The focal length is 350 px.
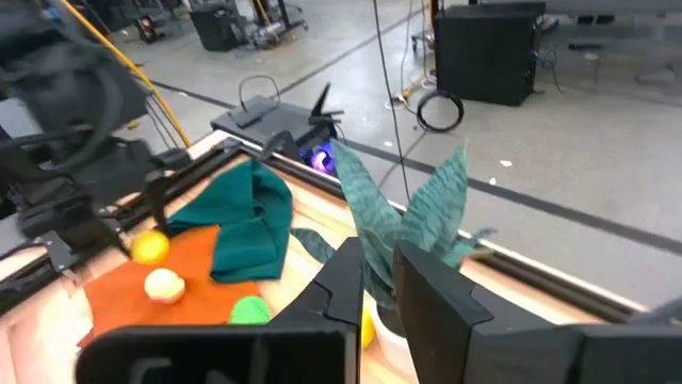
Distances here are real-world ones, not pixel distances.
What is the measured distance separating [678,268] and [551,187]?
557 millimetres

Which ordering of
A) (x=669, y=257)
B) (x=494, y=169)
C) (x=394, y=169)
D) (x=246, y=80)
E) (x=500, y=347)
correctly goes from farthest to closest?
(x=246, y=80) → (x=394, y=169) → (x=494, y=169) → (x=669, y=257) → (x=500, y=347)

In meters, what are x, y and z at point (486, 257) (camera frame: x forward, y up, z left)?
(0.473, -0.084, -0.203)

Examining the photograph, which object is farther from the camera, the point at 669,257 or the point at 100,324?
the point at 669,257

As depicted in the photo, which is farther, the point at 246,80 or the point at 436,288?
the point at 246,80

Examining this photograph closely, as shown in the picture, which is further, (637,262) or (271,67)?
(271,67)

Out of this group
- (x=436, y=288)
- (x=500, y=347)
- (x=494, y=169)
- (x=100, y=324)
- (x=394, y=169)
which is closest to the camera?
(x=500, y=347)

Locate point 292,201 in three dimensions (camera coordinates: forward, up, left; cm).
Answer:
(66.3, -1.0, 8.7)

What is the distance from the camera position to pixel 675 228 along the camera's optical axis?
1.368 m

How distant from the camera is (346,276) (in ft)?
0.256

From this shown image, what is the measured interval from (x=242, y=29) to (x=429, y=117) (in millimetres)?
3748

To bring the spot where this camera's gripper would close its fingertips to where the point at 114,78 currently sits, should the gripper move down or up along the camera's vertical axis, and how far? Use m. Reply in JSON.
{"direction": "up", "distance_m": 0.125}

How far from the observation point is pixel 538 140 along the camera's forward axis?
195.0cm

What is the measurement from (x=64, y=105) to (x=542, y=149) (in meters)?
2.095

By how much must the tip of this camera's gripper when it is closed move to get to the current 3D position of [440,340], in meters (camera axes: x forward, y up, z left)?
(-0.038, -0.011, -0.011)

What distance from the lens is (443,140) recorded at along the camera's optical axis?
2.147m

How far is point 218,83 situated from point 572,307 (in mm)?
4123

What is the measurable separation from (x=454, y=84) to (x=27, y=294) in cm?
243.9

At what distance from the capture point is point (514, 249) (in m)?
1.456

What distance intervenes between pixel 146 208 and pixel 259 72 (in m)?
3.516

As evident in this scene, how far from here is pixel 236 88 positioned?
3.681 meters

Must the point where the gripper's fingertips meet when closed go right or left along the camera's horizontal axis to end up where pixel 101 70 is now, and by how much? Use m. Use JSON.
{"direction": "left", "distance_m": 0.220}

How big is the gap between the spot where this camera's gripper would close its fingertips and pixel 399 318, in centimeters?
28.3

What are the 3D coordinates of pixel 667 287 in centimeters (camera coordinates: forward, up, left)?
(120.8, -32.1, -115.9)

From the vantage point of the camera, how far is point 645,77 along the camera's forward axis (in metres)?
2.188

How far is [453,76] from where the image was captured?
2.358 meters

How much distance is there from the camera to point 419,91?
8.776 feet
